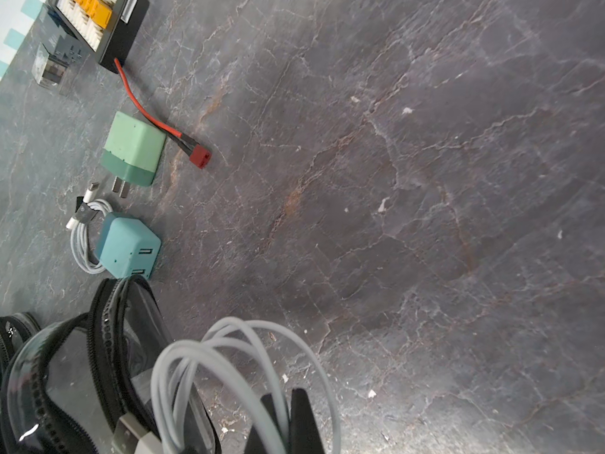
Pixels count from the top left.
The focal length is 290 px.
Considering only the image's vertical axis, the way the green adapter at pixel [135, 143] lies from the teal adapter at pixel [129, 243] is up.
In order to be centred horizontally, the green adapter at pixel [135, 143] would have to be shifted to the right.
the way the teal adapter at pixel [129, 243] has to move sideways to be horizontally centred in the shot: right.
